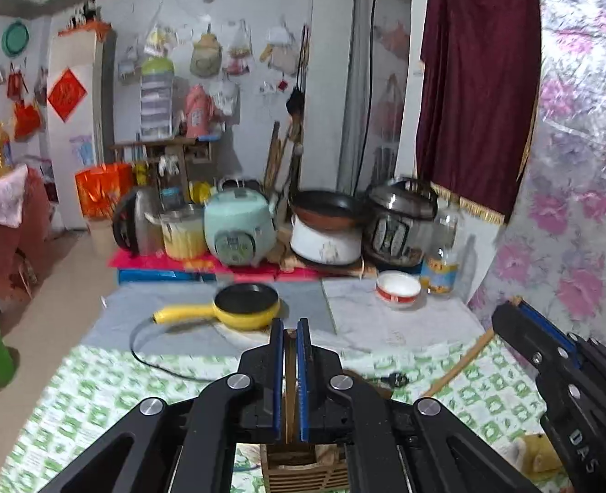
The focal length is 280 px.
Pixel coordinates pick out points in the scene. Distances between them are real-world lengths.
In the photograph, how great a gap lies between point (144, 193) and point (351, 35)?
1.915m

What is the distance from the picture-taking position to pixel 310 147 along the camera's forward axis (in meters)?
2.102

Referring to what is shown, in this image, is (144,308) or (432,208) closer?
(144,308)

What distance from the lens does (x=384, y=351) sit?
525 mm

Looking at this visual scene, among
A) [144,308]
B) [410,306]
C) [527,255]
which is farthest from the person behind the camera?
[410,306]

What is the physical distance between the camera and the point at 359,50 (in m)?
1.800

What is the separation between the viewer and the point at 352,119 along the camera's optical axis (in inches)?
81.53

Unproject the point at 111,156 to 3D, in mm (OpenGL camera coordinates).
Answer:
(-1566, 764, -1853)

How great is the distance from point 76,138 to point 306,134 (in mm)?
1855

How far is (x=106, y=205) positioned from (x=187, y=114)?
824mm

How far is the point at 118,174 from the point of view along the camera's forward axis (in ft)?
4.749

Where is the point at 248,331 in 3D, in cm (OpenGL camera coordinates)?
(-11.8, -18.5, -58.3)

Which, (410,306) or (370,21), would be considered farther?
(370,21)

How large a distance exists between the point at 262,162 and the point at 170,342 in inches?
78.05

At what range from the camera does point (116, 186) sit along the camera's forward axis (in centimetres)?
147.0

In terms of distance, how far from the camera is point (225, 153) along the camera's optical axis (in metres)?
2.181

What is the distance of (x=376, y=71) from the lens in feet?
6.279

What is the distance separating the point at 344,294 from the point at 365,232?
248 millimetres

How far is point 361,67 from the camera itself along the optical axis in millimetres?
1874

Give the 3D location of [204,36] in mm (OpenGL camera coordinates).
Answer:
(-747, 1663, -1659)

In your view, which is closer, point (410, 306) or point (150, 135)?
point (410, 306)

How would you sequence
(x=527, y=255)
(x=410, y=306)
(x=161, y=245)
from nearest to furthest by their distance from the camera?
(x=527, y=255) → (x=410, y=306) → (x=161, y=245)

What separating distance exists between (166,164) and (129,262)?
1109mm
